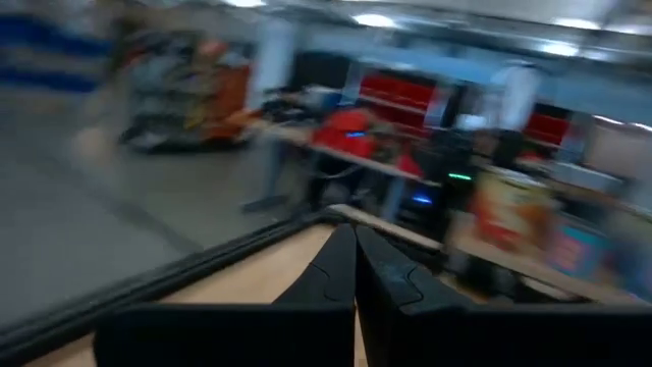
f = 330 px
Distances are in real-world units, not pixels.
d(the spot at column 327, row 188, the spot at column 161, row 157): 197.1 cm
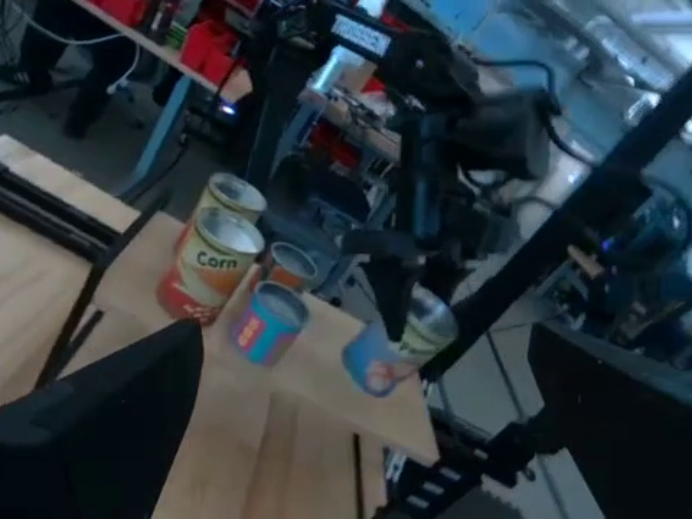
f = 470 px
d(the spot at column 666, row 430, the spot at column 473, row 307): 62.1 cm
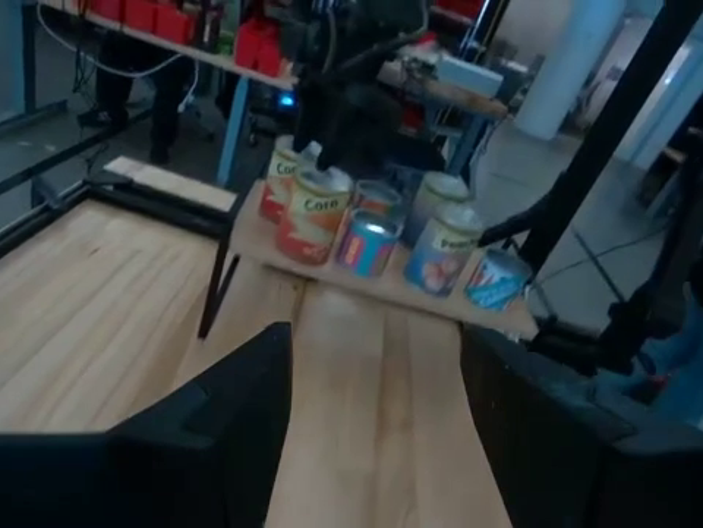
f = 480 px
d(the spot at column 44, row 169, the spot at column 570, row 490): 286.5 cm
